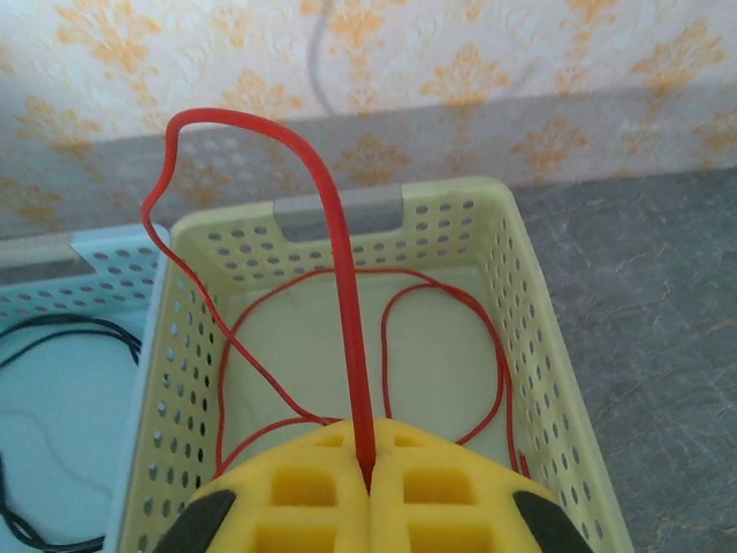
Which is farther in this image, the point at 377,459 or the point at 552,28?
the point at 552,28

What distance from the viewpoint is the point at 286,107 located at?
31.0 cm

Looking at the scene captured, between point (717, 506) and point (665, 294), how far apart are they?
134 millimetres

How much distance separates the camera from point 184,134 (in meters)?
0.323

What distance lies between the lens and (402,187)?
0.913 feet

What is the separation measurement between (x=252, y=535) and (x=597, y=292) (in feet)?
1.047

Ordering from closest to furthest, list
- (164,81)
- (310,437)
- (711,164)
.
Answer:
(310,437), (164,81), (711,164)

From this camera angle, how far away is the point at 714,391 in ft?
0.922

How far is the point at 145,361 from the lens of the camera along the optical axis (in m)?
0.231

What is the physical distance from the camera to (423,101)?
1.030 ft

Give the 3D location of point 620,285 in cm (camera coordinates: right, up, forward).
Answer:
(17.9, -0.9, 32.4)

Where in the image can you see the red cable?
[346, 298]

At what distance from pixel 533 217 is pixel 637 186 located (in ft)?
0.310

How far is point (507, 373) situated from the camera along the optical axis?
0.288 m

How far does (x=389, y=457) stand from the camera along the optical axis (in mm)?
73

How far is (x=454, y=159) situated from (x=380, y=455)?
0.317 m

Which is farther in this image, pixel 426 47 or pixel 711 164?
pixel 711 164

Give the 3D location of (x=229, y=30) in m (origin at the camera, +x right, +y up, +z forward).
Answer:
(-0.085, 0.143, 0.264)
